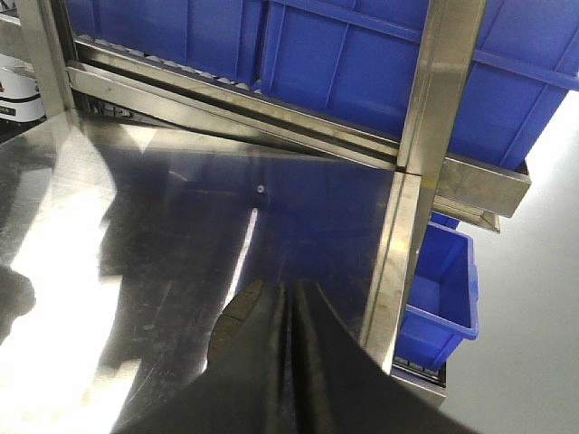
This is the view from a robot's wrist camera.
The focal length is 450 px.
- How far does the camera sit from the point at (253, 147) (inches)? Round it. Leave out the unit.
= 28
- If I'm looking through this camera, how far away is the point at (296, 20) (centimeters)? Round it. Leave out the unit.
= 69
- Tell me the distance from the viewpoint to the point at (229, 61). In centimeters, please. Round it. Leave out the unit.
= 81
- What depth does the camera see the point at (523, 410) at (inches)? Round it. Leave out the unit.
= 48
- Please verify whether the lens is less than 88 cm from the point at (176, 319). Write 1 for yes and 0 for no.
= 1
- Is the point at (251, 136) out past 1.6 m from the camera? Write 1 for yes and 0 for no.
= 0
